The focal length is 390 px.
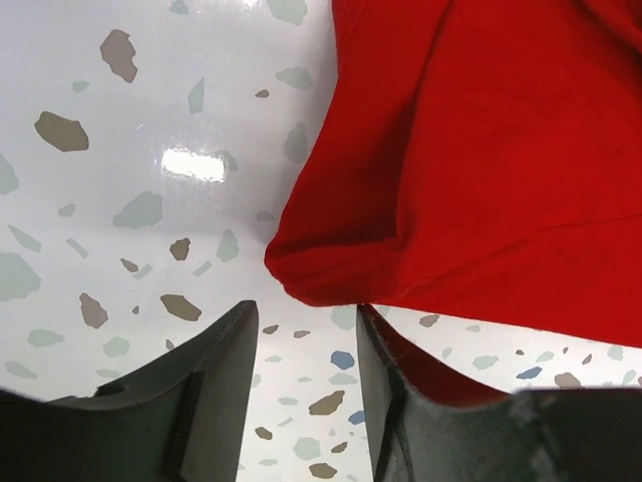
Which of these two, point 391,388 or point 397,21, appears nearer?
point 391,388

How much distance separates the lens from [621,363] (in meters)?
0.246

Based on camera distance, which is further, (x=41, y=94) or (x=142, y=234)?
(x=142, y=234)

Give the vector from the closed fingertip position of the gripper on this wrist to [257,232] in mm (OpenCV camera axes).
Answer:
(-24, -30, 31)

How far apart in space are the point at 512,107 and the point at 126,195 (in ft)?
0.524

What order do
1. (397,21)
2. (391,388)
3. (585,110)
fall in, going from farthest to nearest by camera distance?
(585,110), (397,21), (391,388)

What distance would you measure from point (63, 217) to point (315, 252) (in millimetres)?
111

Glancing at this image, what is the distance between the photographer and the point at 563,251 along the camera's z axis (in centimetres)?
18.8

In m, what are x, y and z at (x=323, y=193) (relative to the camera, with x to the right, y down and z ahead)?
(-0.002, -0.020, 0.155)

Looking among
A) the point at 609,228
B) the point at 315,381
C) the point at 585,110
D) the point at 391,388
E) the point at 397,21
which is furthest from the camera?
the point at 315,381

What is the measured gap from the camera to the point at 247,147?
161 mm

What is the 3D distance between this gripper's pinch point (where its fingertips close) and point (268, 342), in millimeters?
72

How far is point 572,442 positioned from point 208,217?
0.163 meters

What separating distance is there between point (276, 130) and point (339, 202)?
3.9cm

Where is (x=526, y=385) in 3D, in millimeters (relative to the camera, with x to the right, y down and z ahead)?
(127, 90, 247)

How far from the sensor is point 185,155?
0.160 m

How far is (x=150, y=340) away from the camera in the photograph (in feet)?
0.664

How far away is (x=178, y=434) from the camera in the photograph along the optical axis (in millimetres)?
66

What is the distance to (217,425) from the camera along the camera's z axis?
0.089 meters

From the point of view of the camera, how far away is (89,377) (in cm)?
21.0

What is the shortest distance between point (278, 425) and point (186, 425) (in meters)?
0.190

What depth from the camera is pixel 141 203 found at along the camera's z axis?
0.550 feet

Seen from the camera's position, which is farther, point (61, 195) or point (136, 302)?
point (136, 302)

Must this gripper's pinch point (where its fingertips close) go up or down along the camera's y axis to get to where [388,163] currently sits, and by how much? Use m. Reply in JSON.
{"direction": "up", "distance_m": 0.056}

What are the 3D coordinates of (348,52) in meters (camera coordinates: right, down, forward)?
(0.007, -0.063, 0.128)

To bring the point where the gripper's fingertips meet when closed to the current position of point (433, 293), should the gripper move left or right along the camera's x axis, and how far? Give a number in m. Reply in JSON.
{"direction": "right", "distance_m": 0.058}

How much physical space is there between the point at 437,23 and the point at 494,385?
0.209m
